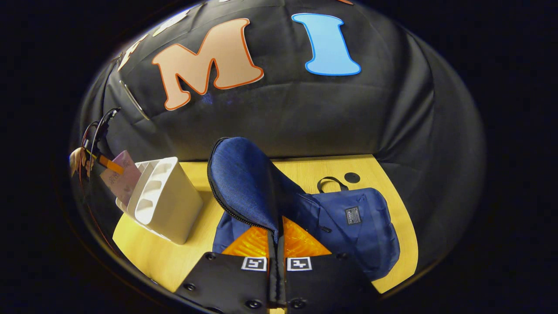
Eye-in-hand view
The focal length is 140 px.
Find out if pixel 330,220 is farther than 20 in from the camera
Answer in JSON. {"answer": false}
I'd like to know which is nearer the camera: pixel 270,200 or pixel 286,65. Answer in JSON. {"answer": "pixel 270,200"}
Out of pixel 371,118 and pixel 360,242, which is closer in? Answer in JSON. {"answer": "pixel 360,242"}
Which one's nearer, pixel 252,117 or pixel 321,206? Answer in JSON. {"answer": "pixel 321,206"}
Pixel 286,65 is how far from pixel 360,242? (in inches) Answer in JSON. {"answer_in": 19.7}
